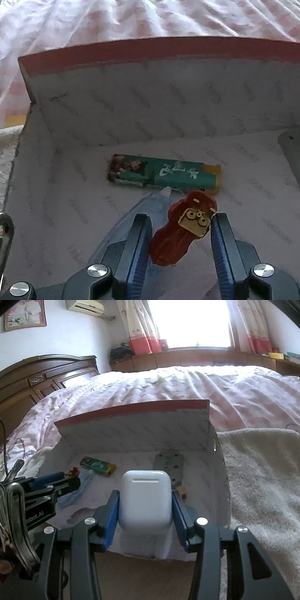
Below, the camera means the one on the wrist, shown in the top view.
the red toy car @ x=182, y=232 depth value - 119 mm.
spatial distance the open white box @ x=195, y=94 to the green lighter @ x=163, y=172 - 59 mm.
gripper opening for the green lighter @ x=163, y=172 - 22 mm.
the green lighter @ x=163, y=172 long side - 79 mm.
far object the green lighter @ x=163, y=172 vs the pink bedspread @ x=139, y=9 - The pink bedspread.
